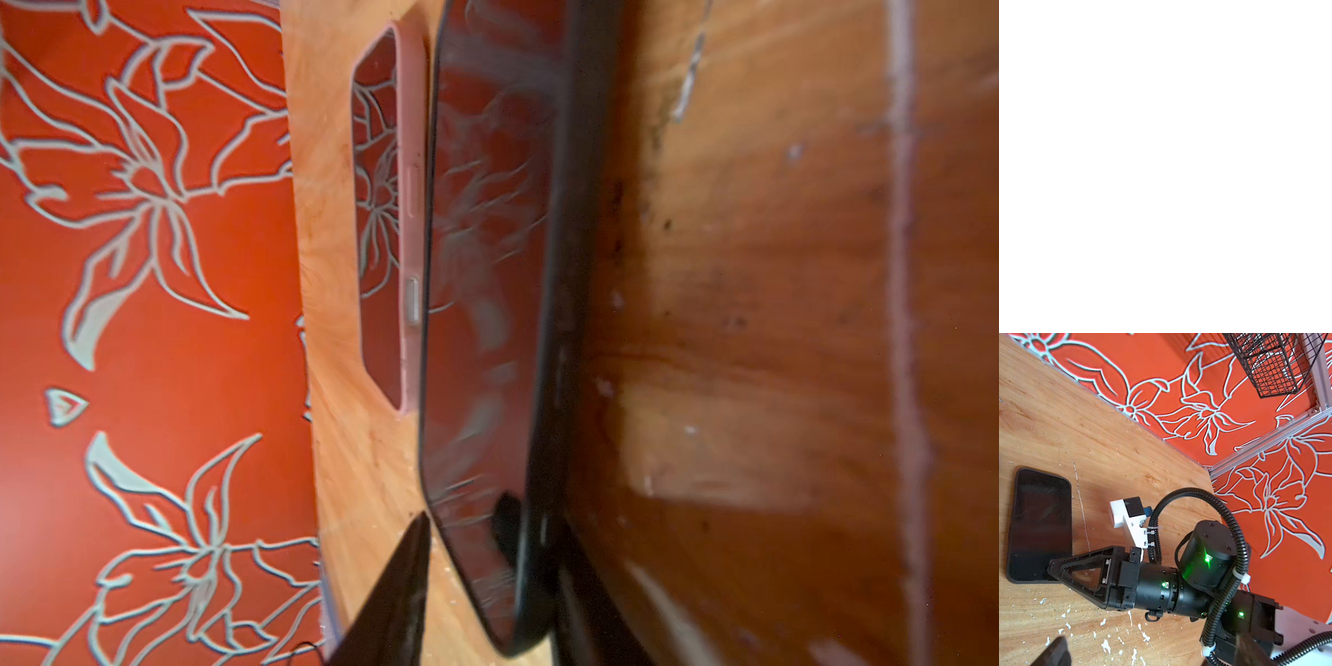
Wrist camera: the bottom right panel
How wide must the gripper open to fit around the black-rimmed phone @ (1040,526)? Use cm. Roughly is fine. 8 cm.
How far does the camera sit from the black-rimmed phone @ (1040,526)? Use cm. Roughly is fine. 29 cm.
